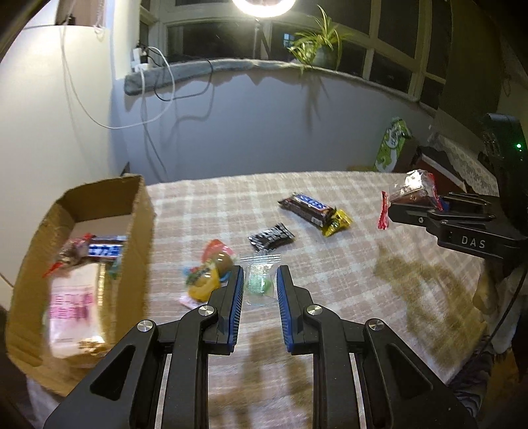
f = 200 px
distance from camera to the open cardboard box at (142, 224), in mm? It's 193 mm away.
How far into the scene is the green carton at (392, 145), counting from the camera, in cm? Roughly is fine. Somewhere near 76 cm.
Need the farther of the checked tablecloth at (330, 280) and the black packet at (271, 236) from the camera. The black packet, I'd say.
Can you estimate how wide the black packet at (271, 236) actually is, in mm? My estimate is 25 mm.
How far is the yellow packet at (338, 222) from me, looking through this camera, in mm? 257 mm or so.
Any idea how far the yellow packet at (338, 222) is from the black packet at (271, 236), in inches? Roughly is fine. Looks like 4 in.
